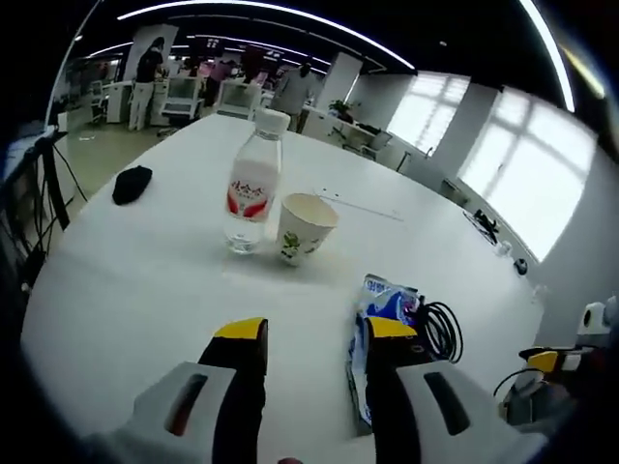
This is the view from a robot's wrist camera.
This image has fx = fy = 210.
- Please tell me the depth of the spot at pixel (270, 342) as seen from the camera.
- 181 mm.
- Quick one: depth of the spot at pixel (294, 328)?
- 205 mm.
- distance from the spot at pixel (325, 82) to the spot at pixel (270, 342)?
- 6011 mm.
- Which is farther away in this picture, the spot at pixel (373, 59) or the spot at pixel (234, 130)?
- The spot at pixel (373, 59).
